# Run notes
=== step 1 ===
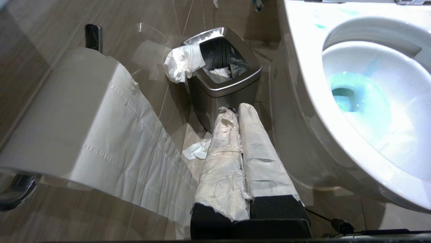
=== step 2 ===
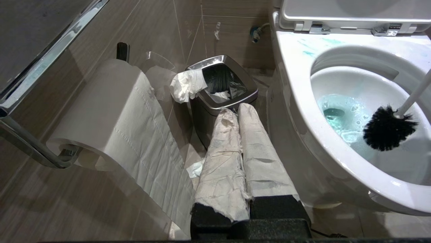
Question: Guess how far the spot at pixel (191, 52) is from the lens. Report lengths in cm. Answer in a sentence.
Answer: Relative to the camera, the spot at pixel (191, 52) sits at a depth of 86.4 centimetres.

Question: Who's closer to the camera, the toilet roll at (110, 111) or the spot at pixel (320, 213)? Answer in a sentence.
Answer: Between the toilet roll at (110, 111) and the spot at pixel (320, 213), the one more in the foreground is the toilet roll at (110, 111).

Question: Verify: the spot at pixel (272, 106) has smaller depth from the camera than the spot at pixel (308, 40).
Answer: no

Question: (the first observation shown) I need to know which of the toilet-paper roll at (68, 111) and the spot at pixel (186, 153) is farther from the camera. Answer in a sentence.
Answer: Comparing the spot at pixel (186, 153) and the toilet-paper roll at (68, 111), the more distant object is the spot at pixel (186, 153).

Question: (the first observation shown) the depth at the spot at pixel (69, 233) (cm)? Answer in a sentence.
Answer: The depth of the spot at pixel (69, 233) is 28.3 centimetres.

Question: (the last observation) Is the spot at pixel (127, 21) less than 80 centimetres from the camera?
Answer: yes

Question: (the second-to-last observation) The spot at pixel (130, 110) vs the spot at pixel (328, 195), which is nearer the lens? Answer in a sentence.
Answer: Weighing the spot at pixel (130, 110) against the spot at pixel (328, 195) for camera distance, the nearer is the spot at pixel (130, 110).

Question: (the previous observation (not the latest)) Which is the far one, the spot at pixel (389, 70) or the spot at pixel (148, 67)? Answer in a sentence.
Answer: From the camera's viewpoint, the farther of the spot at pixel (389, 70) and the spot at pixel (148, 67) is the spot at pixel (389, 70).

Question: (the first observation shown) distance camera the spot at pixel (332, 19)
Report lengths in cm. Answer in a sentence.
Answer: The spot at pixel (332, 19) appears at a camera distance of 50.2 centimetres.

